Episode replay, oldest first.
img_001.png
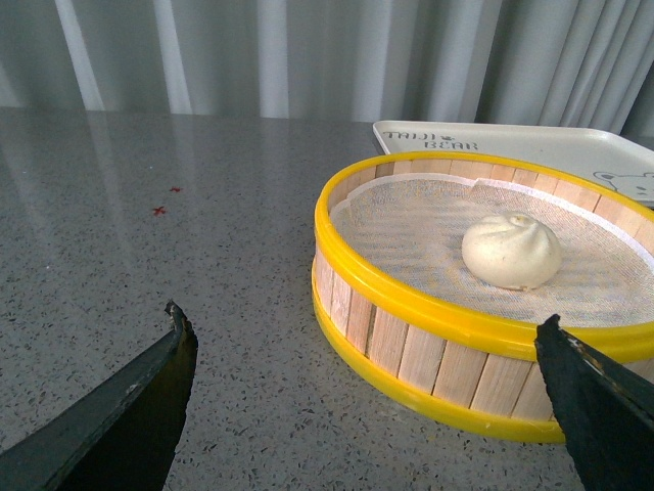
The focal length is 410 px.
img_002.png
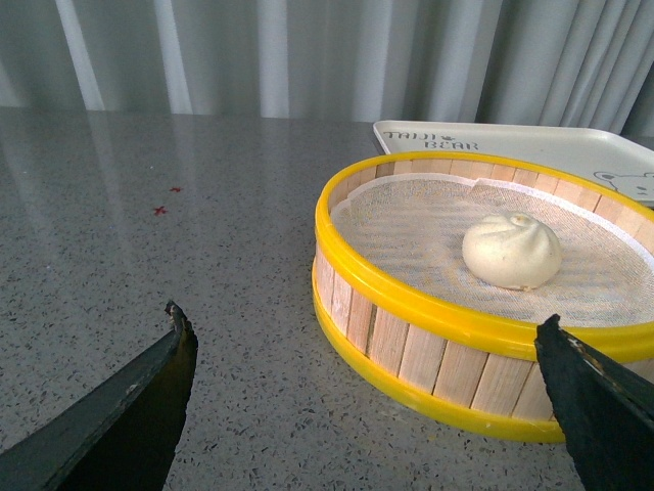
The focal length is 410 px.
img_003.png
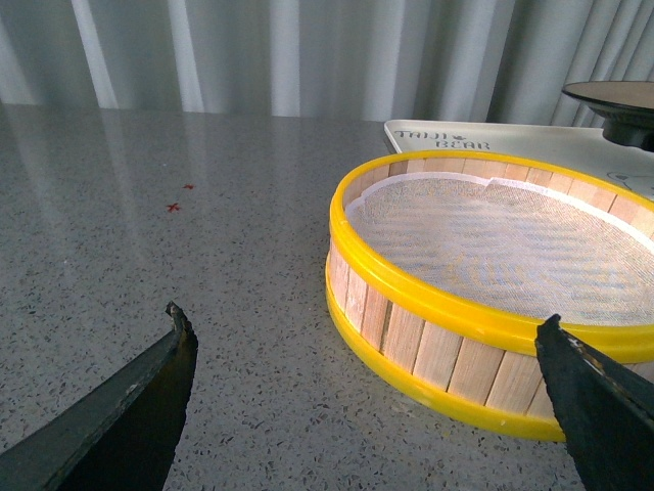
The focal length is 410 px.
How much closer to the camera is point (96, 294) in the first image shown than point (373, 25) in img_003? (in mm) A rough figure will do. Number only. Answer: 346
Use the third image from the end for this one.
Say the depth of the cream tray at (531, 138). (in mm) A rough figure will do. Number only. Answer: 650
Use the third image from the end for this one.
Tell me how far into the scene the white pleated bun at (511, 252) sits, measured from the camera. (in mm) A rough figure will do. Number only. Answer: 241
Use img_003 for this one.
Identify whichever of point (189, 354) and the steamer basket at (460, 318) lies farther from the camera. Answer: steamer basket at (460, 318)
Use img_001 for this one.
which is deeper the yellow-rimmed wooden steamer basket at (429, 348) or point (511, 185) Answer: point (511, 185)
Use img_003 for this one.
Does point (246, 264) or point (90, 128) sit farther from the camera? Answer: point (90, 128)
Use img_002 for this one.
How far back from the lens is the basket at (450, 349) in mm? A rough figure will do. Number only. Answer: 180
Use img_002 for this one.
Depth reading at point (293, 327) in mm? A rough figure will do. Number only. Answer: 255
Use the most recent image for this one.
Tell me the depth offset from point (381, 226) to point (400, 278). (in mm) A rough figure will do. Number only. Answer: -115
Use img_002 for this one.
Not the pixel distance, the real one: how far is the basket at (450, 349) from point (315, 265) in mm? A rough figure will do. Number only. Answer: 109
